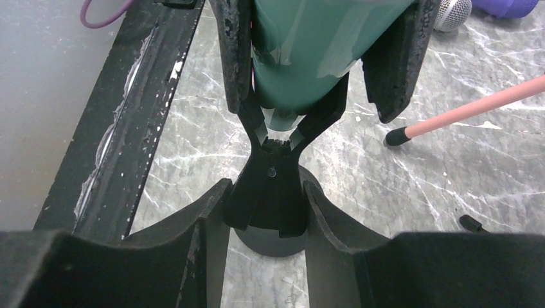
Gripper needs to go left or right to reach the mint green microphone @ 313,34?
right
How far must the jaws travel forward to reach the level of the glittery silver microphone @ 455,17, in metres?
0.291
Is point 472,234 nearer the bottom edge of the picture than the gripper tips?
yes
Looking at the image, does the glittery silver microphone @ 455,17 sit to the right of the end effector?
yes
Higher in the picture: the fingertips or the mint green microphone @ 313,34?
the mint green microphone @ 313,34
